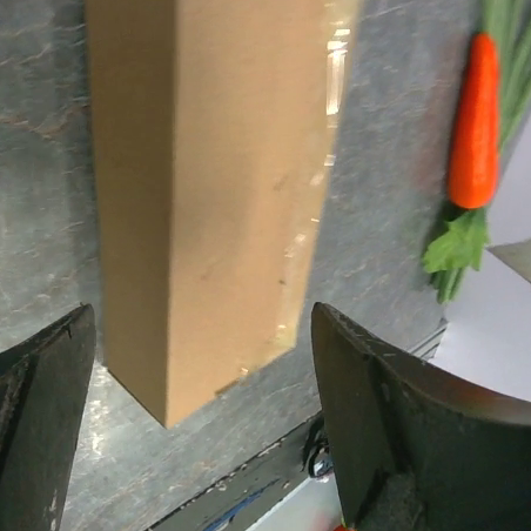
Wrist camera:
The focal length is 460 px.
The carrot at column 472, row 175 — depth? Round it. Reply in plain English.
Answer: 44 centimeters or so.
Between the carrot at column 472, row 175 and the cardboard box at column 219, row 67, what's the distance? Round it. Reply in plain English.
Answer: Estimated: 39 centimeters.
teleop here, will the carrot at column 472, row 175 fit between the pads at 7 centimeters open?
Answer: Yes.
